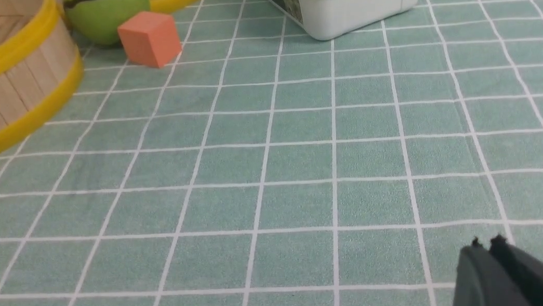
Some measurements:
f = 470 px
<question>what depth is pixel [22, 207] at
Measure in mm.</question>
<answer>341 mm.</answer>
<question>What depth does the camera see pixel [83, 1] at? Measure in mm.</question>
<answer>Somewhere near 447 mm.</answer>
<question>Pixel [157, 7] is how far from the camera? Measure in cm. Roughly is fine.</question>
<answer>Approximately 52 cm.</answer>
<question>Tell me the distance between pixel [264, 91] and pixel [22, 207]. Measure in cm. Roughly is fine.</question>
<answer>It comes to 20 cm.</answer>
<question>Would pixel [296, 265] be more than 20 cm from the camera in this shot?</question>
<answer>Yes</answer>
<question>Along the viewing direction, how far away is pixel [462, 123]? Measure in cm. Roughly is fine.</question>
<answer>34 cm, roughly.</answer>
